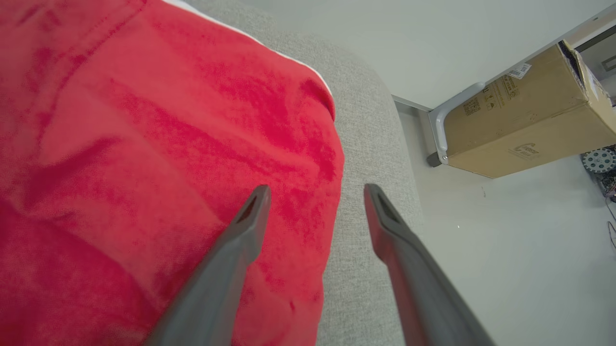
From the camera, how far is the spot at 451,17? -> 0.489m
